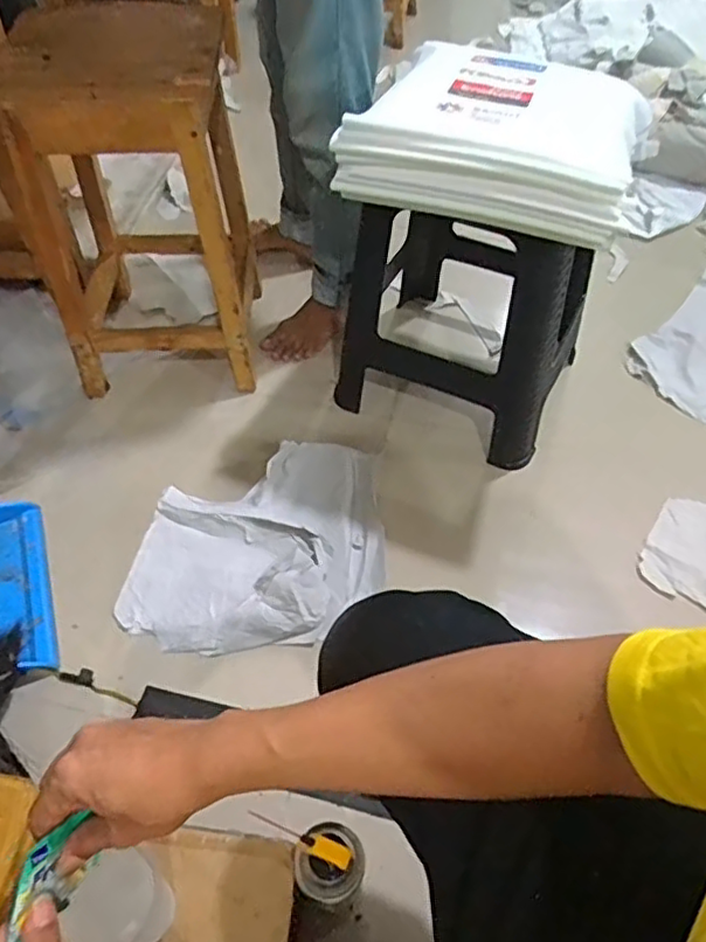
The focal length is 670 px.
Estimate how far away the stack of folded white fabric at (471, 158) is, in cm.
88.0
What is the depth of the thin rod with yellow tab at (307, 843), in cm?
57.2
